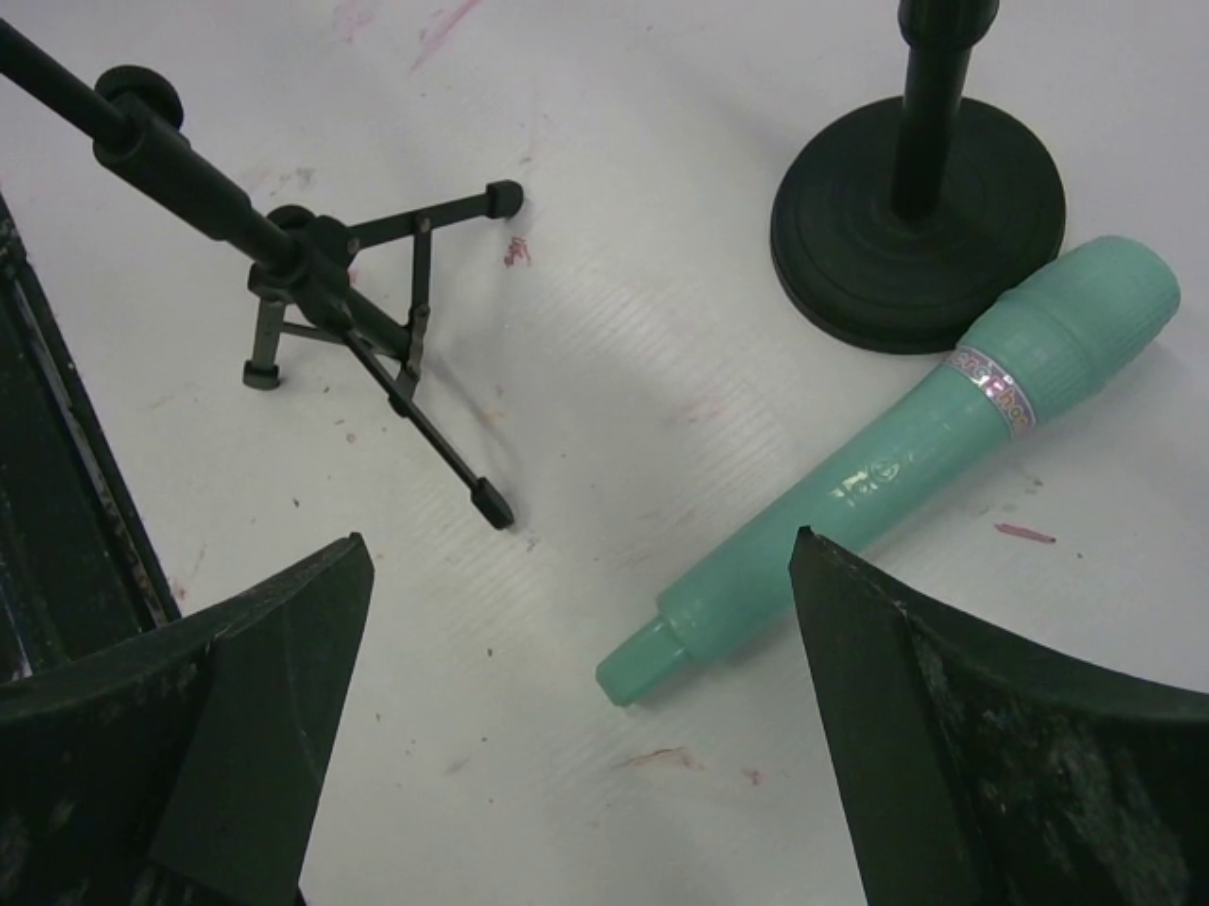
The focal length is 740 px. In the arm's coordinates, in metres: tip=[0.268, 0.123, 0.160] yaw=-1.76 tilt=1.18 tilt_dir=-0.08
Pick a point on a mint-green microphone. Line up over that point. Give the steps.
Mint-green microphone: pixel (1077, 321)
Where the gripper would land: (680, 606)
Error right in the picture ≈ 0.135 m
Error up in the picture ≈ 0.084 m
Picture right, in the arm's axes = (cos(yaw), sin(yaw)) = (cos(-1.76), sin(-1.76)) = (-0.188, -0.982)
Picture up, in the arm's axes = (-sin(yaw), cos(yaw)) = (0.982, -0.188)
Move = error right × picture right + error up × picture up = 0.135 × (-0.188, -0.982) + 0.084 × (0.982, -0.188) = (0.057, -0.148) m
Goal = tip + move = (0.268, 0.123) + (0.057, -0.148) = (0.325, -0.025) m
Distance to move = √(0.057² + (-0.148)²) = 0.159 m
Already lined up (within 0.02 m)? 0.159 ≥ 0.02, so no
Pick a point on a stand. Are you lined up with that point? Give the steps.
Stand: pixel (920, 206)
Where the gripper would land: (680, 606)
Error right in the picture ≈ 0.097 m
Error up in the picture ≈ 0.144 m
Picture right, in the arm's axes = (cos(yaw), sin(yaw)) = (cos(-1.76), sin(-1.76)) = (-0.188, -0.982)
Picture up, in the arm's axes = (-sin(yaw), cos(yaw)) = (0.982, -0.188)
Move = error right × picture right + error up × picture up = 0.097 × (-0.188, -0.982) + 0.144 × (0.982, -0.188) = (0.123, -0.122) m
Goal = tip + move = (0.268, 0.123) + (0.123, -0.122) = (0.391, 0.001) m
Distance to move = √(0.123² + (-0.122)²) = 0.173 m
Lined up (within 0.02 m)? 0.173 ≥ 0.02, so no
